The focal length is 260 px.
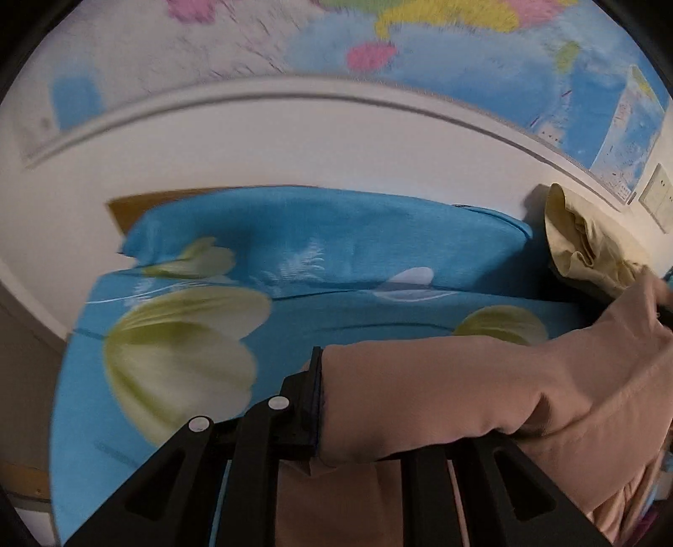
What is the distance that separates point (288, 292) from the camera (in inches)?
8.34

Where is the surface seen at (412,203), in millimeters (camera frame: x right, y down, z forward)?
(72, -85, 231)

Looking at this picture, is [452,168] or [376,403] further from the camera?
[452,168]

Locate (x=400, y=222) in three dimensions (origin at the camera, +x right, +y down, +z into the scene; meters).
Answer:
(0.062, -0.069, 0.243)

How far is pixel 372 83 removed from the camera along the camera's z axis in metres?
0.152

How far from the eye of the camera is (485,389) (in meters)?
0.064

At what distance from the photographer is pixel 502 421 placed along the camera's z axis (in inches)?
2.29

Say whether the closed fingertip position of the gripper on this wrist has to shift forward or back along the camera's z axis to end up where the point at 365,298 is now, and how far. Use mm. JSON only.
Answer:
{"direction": "forward", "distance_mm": 82}

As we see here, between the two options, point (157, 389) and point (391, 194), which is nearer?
point (157, 389)

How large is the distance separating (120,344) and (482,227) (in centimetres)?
36.6

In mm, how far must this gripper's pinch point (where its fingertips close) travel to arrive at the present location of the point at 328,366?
37

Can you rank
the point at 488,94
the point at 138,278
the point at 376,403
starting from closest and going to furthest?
1. the point at 376,403
2. the point at 488,94
3. the point at 138,278

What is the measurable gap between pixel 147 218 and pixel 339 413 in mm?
296

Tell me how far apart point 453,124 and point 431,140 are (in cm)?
2.6

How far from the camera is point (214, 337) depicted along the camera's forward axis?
0.177 metres

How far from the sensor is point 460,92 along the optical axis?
0.147 m

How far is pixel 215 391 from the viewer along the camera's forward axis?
156 mm

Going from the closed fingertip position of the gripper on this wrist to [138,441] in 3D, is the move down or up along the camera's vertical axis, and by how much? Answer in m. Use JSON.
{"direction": "down", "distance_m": 0.073}

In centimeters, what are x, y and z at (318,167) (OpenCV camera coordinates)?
(-1.7, -11.6, 22.1)

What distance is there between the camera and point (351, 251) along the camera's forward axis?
25.8 cm

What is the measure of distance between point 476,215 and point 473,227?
0.013 metres

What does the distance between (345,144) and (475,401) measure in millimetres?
215

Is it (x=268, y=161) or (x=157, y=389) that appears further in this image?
(x=268, y=161)

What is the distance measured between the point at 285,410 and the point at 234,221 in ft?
0.717

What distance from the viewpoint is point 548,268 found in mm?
261

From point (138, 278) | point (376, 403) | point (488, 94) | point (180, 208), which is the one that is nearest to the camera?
point (376, 403)

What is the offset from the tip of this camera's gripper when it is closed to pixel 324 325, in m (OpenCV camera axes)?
(-0.009, -0.010, 0.063)
